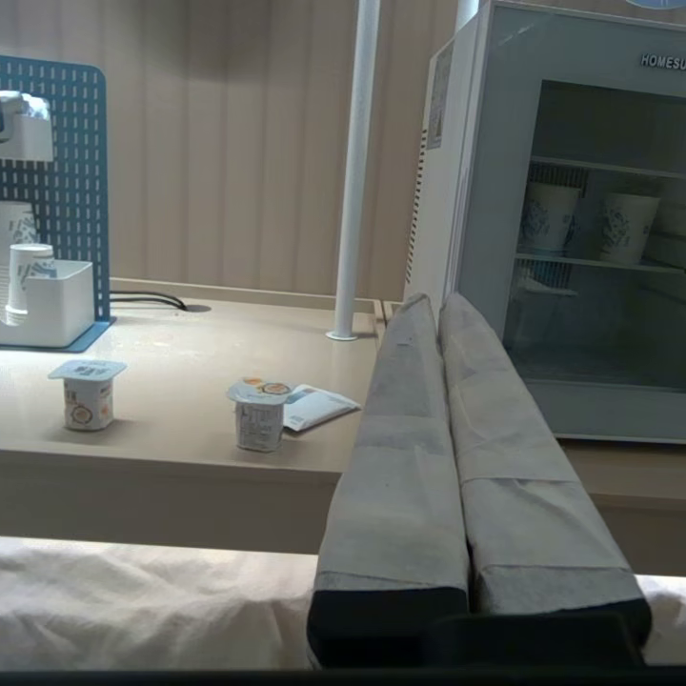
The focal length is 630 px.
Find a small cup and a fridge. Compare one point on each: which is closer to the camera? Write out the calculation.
Small cup: at (256, 393), depth: about 64.6 cm
Fridge: at (592, 282), depth: about 93.8 cm
Depths: 64.6 < 93.8
Closer: small cup
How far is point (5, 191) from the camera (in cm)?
93.0
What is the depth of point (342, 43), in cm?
114.2
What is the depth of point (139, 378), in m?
0.815
